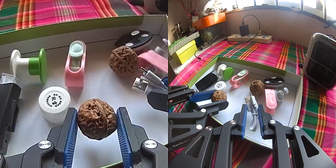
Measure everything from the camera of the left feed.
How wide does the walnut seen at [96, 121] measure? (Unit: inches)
Around 1.0in, I'd say.
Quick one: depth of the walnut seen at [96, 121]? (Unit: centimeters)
I'd say 10.4cm.
